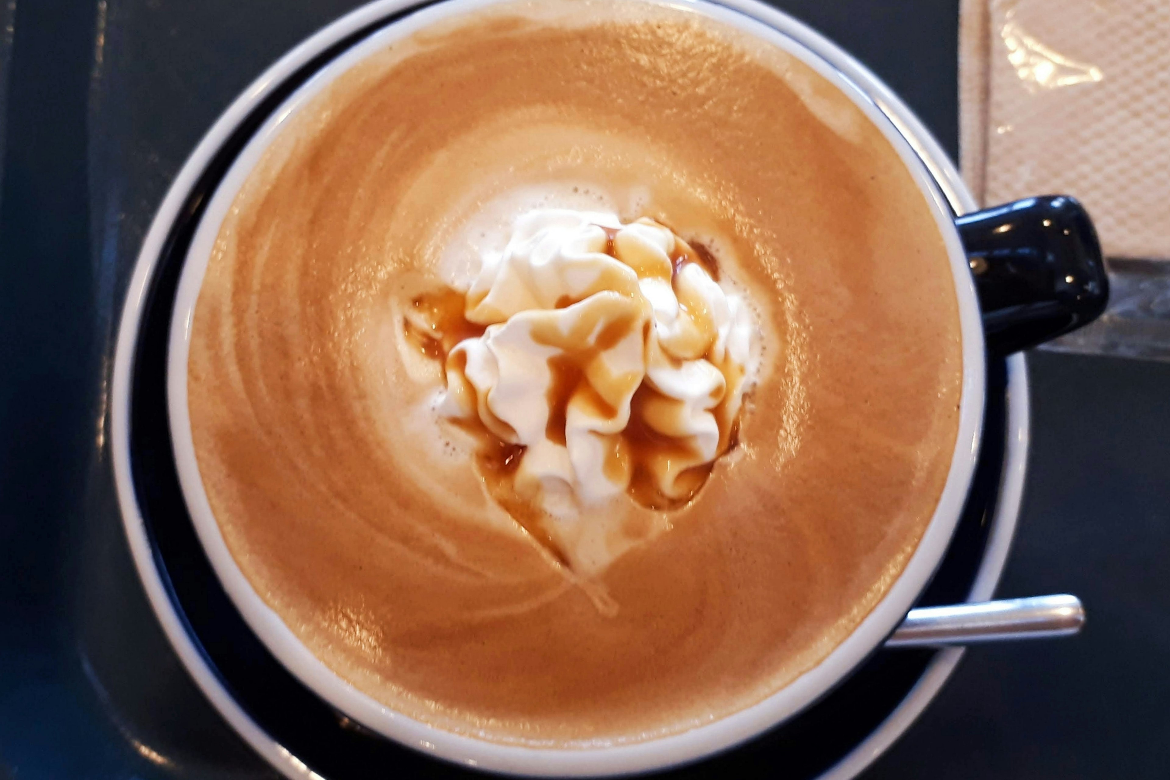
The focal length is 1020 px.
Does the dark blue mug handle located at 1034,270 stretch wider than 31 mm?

no

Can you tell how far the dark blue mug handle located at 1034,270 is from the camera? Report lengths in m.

0.138 m

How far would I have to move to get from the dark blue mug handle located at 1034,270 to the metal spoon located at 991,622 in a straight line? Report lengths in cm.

5.1 cm

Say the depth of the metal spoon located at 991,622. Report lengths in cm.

14.7 cm

